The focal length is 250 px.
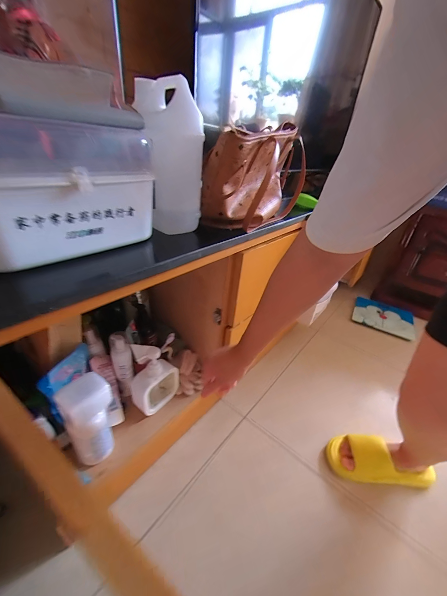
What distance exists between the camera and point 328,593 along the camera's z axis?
20.41 inches

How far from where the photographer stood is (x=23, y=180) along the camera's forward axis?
0.874ft

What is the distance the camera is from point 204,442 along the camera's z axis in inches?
28.09

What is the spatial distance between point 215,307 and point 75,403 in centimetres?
35.0

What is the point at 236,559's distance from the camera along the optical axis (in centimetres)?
54.9

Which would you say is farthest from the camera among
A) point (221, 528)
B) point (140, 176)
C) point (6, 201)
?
point (221, 528)

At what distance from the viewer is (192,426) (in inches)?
28.98

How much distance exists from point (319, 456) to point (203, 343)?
0.46 metres

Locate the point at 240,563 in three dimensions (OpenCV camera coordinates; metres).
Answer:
(0.035, 0.568, 0.545)

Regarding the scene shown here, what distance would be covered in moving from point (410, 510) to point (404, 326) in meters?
0.86

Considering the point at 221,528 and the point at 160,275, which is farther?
the point at 221,528

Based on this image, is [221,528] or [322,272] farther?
[221,528]

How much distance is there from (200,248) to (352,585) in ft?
2.47

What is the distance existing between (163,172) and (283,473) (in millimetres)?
787

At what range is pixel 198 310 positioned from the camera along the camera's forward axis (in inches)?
27.20

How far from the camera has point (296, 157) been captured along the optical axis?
2.277 ft

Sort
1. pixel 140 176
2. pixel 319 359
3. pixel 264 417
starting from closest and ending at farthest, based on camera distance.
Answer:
pixel 140 176 → pixel 264 417 → pixel 319 359

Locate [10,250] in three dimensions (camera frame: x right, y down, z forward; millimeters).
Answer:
(-241, -54, 289)

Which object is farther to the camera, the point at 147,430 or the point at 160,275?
the point at 147,430

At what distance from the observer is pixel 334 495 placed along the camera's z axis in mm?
664

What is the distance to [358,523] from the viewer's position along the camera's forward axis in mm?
619

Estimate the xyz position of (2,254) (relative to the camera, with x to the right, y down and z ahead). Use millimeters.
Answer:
(-247, -49, 285)

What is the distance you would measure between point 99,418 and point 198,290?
0.34 meters
